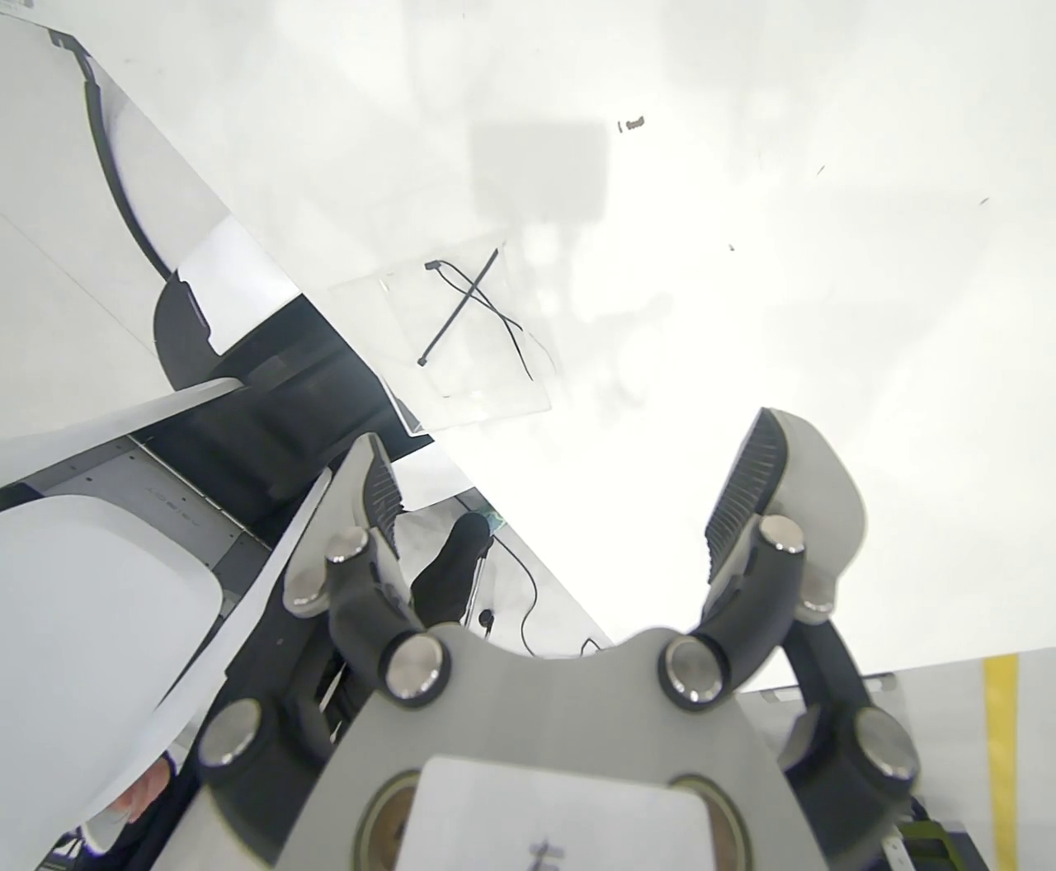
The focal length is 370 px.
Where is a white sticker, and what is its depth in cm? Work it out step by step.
Position in the image: (474, 815)
Edge pixels: (412, 814), (707, 814)
Span in pixels = 707 - 412 = 295 px
Physical span ≈ 3.6 cm
Distance from the camera = focal length × physical span / span in pixels = 370 × 3.6 / 295 = 4.5 cm
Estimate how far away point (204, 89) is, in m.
0.18
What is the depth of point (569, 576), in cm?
33.9
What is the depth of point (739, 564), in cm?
7.1
